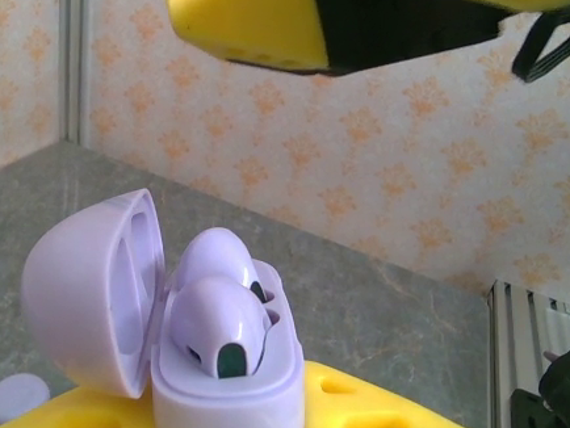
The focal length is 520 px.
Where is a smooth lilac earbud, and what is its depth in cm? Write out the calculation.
Location: (221, 323)
Edges: (176, 294), (261, 354)
Span in the image = √((261 − 176)² + (354 − 294)²) = 104 px
True span ≈ 1.3 cm
Distance = focal length × true span / span in the image = 520 × 1.3 / 104 = 6.5 cm
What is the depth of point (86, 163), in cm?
82.6
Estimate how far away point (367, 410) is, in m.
0.07
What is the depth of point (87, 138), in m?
0.93
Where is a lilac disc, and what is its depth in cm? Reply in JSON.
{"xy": [19, 394], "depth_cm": 42.6}
